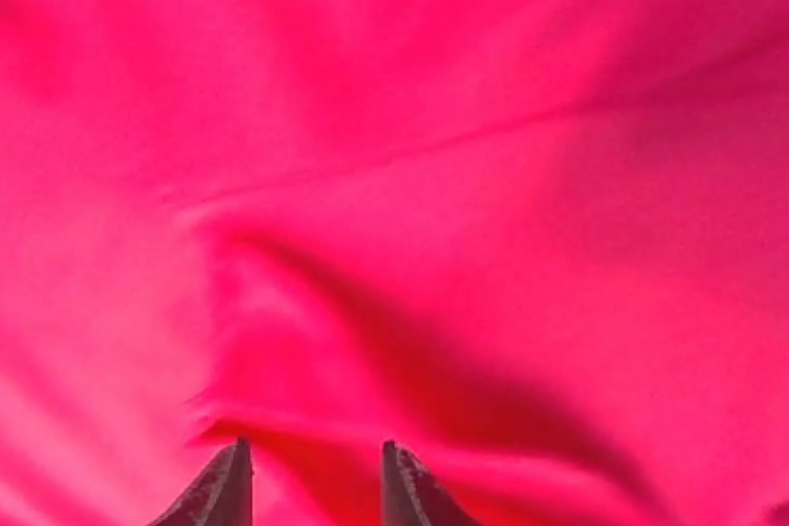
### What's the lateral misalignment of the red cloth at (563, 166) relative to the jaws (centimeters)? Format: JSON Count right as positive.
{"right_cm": 5.5}

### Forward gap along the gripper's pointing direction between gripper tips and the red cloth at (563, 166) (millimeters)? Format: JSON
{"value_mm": 68}

